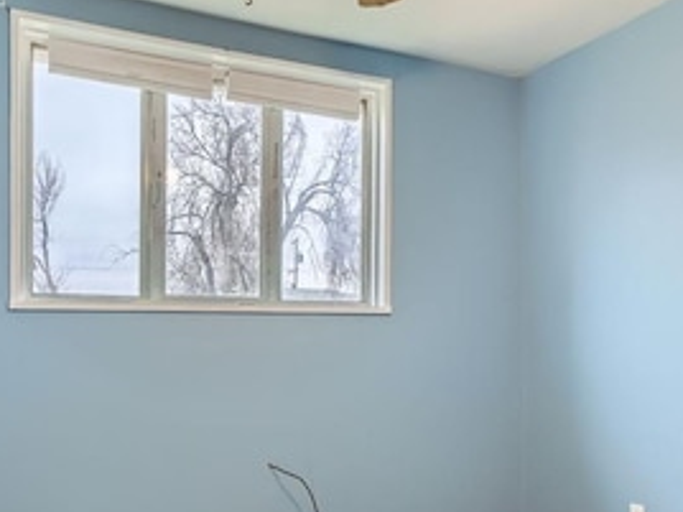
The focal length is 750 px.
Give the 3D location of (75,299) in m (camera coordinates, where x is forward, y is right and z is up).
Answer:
(3.00, -0.98, -0.18)

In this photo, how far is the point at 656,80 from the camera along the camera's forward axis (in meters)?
2.86

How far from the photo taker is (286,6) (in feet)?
10.0

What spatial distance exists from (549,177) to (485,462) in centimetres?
142

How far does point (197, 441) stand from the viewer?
304 centimetres

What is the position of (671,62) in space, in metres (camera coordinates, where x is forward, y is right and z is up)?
(2.78, 1.28, 0.75)

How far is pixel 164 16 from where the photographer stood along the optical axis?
3153mm

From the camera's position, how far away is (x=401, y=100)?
3.51 m

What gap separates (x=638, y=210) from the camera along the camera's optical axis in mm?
2915

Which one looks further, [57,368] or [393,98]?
[393,98]

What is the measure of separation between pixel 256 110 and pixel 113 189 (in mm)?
681

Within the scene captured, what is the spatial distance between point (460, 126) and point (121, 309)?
175 cm

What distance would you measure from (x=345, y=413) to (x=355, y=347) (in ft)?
0.97

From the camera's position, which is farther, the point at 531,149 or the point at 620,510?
the point at 531,149

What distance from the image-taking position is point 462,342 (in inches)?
139

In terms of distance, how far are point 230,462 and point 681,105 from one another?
226 cm

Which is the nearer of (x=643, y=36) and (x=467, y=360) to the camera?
(x=643, y=36)

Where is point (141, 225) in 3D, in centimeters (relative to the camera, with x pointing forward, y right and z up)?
(312, -76, 11)

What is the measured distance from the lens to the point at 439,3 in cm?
293

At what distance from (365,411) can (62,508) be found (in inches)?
48.5

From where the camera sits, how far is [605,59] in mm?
3160
